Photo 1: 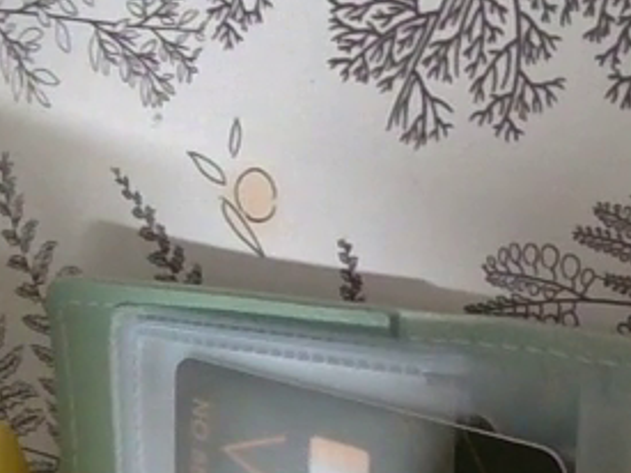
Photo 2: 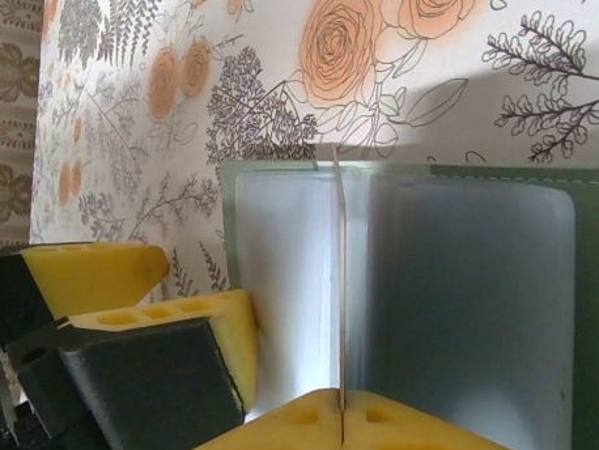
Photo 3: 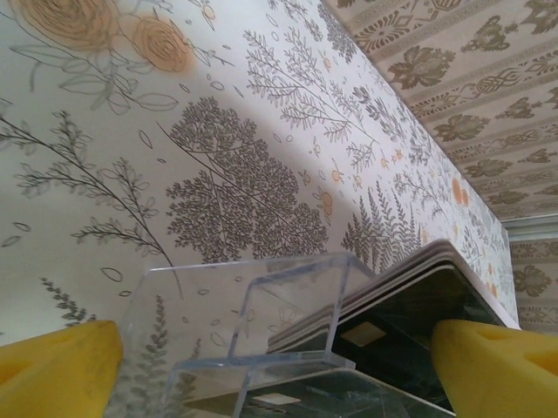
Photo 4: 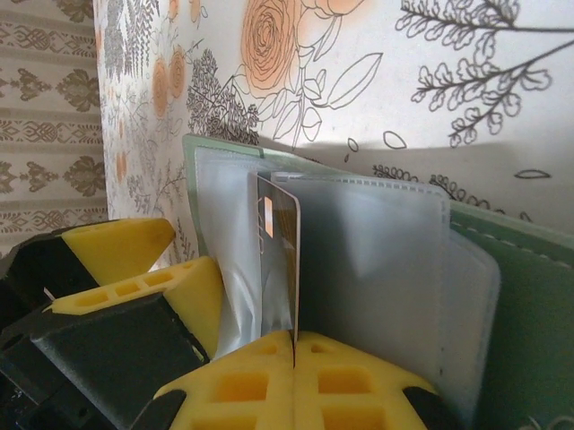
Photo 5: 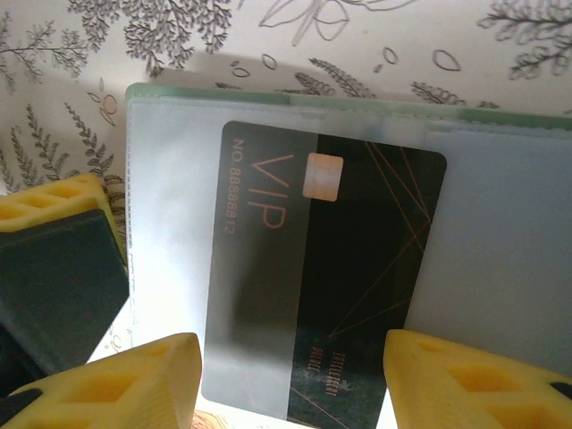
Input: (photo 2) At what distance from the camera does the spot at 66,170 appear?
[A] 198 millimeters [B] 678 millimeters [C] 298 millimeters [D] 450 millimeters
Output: D
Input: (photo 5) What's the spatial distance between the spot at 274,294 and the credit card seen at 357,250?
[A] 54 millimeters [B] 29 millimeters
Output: B
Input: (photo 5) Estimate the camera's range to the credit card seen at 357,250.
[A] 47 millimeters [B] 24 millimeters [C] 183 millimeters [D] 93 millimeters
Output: D
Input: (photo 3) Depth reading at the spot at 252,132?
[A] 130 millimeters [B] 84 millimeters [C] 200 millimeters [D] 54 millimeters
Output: C
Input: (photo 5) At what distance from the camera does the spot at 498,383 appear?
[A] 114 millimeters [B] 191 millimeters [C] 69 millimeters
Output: C
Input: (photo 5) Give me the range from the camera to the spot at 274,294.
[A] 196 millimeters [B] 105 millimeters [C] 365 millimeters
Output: B
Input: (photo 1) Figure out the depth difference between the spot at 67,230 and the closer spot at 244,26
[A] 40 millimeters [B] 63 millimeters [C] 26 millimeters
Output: C
